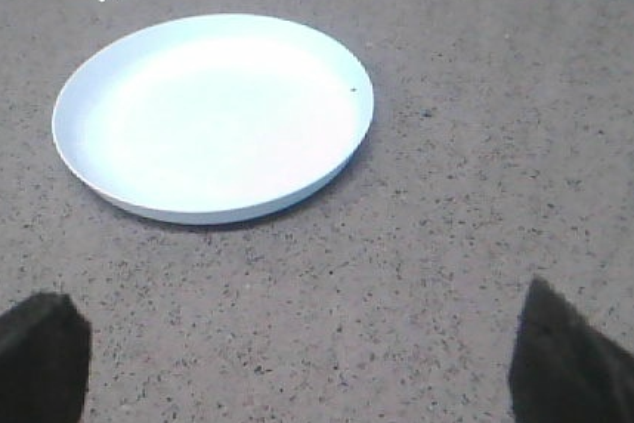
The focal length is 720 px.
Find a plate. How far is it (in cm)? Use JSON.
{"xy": [215, 117], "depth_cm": 44.5}
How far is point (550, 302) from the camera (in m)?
0.103
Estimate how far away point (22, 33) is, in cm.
52.3
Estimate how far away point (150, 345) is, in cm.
32.7
